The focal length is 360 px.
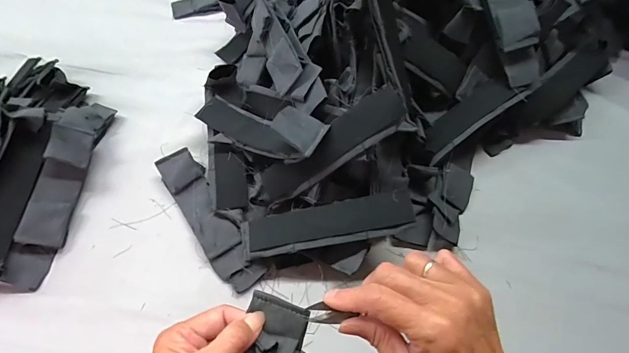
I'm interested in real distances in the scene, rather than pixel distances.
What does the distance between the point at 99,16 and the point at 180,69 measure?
185mm

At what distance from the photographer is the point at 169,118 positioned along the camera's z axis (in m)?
0.524

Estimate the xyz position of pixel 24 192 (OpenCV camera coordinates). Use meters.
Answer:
(-0.338, 0.019, 0.423)

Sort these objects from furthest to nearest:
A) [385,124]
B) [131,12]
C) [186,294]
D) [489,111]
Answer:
[131,12]
[489,111]
[186,294]
[385,124]

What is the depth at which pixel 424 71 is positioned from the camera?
454mm

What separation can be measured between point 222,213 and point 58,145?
213 millimetres

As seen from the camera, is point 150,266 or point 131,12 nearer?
point 150,266

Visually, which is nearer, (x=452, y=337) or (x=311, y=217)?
(x=452, y=337)

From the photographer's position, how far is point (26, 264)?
41.1 centimetres

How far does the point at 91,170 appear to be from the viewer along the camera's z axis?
0.483 metres

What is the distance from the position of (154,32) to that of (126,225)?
341mm

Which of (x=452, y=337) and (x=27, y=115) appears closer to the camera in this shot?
(x=452, y=337)

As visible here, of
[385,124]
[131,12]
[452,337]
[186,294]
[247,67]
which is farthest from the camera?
[131,12]

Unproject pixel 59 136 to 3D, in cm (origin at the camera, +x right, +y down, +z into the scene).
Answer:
(-30.9, -4.8, 44.0)

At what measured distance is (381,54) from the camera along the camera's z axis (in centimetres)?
38.8

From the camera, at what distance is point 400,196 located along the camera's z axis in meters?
0.391

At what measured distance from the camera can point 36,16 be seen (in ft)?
1.960

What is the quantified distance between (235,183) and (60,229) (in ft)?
0.684

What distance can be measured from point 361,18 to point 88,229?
412 millimetres

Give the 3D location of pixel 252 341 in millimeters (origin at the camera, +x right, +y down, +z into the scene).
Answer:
(-43, 112, 247)

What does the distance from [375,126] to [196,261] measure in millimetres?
258

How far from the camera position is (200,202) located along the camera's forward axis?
0.452m

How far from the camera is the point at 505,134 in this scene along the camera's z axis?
1.639ft
